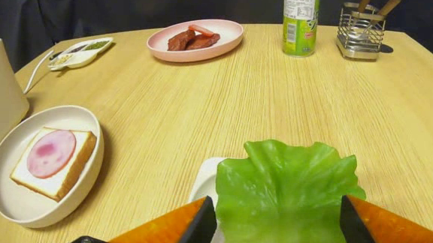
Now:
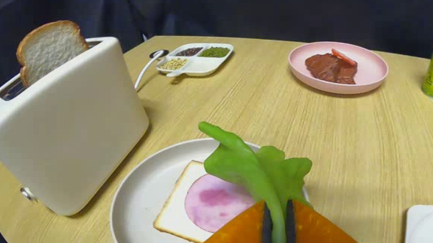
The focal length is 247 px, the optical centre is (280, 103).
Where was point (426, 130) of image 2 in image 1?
[269, 85]
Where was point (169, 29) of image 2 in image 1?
[78, 34]
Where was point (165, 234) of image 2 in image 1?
[20, 184]
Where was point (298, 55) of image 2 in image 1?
[164, 35]
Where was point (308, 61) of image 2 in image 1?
[171, 40]
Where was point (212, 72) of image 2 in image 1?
[88, 62]
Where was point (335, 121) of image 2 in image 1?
[172, 85]
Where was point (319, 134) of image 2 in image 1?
[151, 99]
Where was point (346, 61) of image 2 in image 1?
[204, 33]
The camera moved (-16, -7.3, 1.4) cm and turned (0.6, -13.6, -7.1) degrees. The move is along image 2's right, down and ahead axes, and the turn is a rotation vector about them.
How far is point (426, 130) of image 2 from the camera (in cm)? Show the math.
In image 1: (269, 85)
Lens distortion: too large to triangulate
Depth ≈ 34.4 cm
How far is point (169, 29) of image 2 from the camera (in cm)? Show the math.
In image 1: (78, 34)
Lens distortion: too large to triangulate
Depth ≈ 94.9 cm
